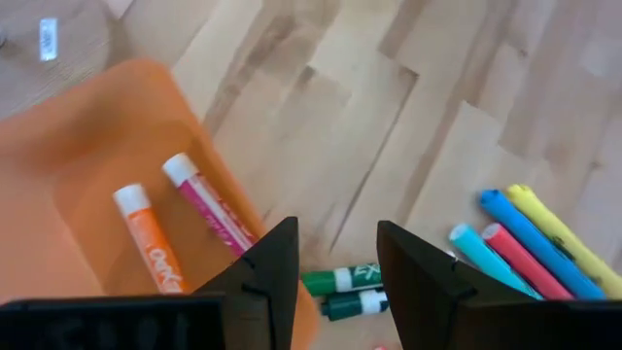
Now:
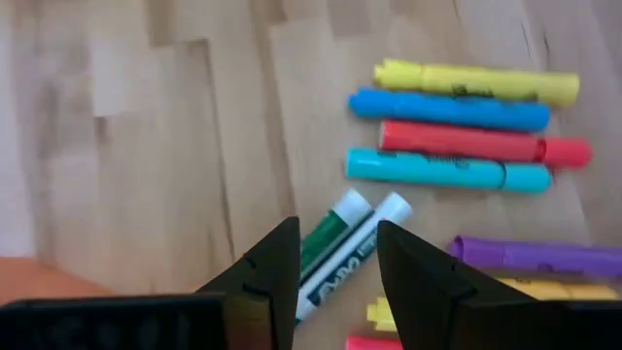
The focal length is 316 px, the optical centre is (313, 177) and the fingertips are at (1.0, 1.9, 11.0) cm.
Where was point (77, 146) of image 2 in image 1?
[280, 73]
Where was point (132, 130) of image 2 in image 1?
[327, 95]
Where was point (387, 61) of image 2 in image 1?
[526, 189]
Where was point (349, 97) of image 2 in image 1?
[483, 190]
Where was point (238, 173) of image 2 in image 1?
[379, 181]
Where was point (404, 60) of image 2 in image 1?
[535, 195]
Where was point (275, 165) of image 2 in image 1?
[407, 195]
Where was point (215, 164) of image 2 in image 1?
[368, 162]
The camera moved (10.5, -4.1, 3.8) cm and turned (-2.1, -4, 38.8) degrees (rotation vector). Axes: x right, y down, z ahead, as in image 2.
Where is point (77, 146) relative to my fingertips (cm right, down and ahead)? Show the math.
Match in image 1: (280, 73)
Lens distortion: small
With the camera's turn undone = (280, 73) rotated by (2.1, 4, -38.8) degrees = (239, 99)
Parallax in x = 239 - 77 = 162 px
Pixels from centre = 239 - 313 = -74 px
Depth = (focal length · move right - pixels from centre · move ahead) / parallax = (316 · 10.5 - (-74) · 3.8) / 162 = (3318 - (-281.2)) / 162 = 3599.2 / 162 = 22.2 cm
Right of the camera ≈ -16.8 cm
Down from the camera ≈ -2.2 cm
Offset = (right, down, depth) - fingertips = (-16.8, -2.2, 22.2) - (1.0, 1.9, 11.0) = (-17.8, -4.1, 11.2) cm
Between the fingers? no
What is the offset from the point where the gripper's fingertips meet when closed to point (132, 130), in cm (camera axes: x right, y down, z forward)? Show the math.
Match in image 1: (327, 95)
Lens distortion: small
With the camera's turn undone = (327, 95) rotated by (2.1, 4, -38.8) degrees = (289, 86)
Parallax in x = 289 - 132 = 157 px
Pixels from centre = 289 - 313 = -24 px
Depth = (focal length · move right - pixels from centre · move ahead) / parallax = (316 · 10.5 - (-24) · 3.8) / 157 = (3318 - (-91.2)) / 157 = 3409.2 / 157 = 21.7 cm
Right of the camera ≈ -12.6 cm
Down from the camera ≈ -3.3 cm
Offset = (right, down, depth) - fingertips = (-12.6, -3.3, 21.7) - (1.0, 1.9, 11.0) = (-13.6, -5.2, 10.7) cm
Between the fingers? no
